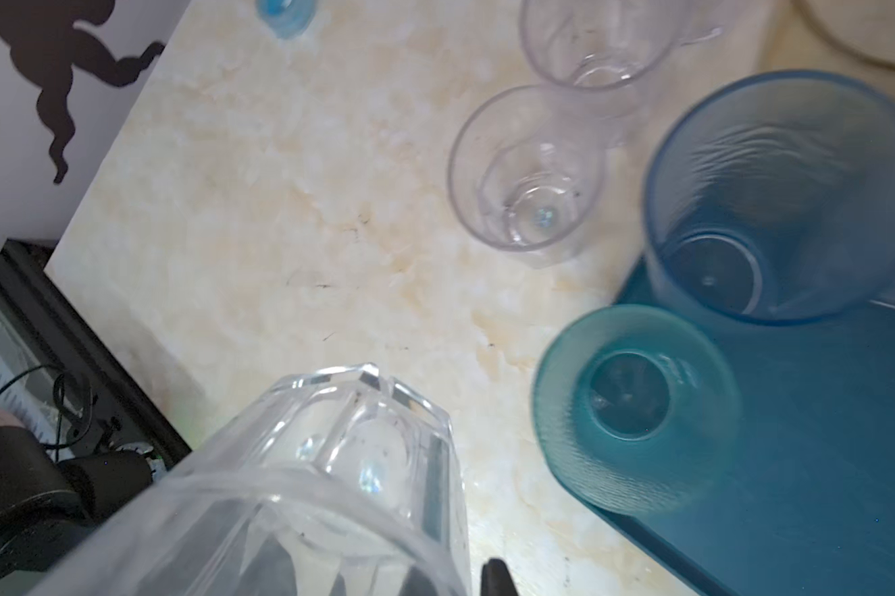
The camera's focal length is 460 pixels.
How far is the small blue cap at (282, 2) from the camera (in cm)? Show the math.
Physical size: about 5.2 cm
Edge pixels: (256, 2), (315, 2)
Size in pixels = 315 - 256 = 59 px
Depth = focal length * physical size / size in pixels = 460 * 5.2 / 59 = 40.5 cm
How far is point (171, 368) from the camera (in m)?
0.409
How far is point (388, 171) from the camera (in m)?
0.358
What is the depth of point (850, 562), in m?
0.247
